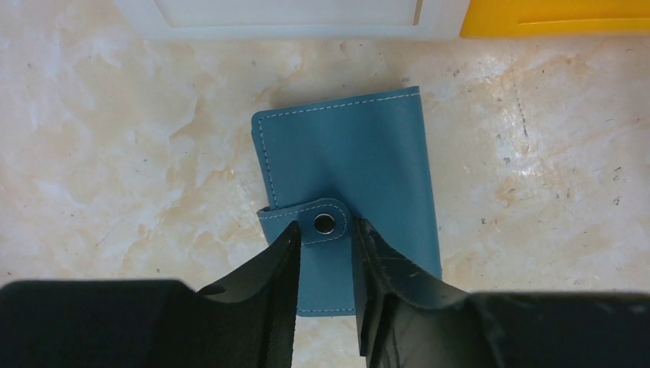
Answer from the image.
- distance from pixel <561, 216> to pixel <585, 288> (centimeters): 4.3
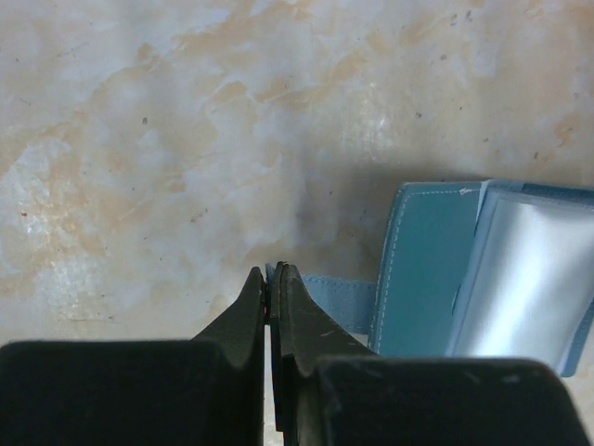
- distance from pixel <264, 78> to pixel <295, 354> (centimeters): 12.3
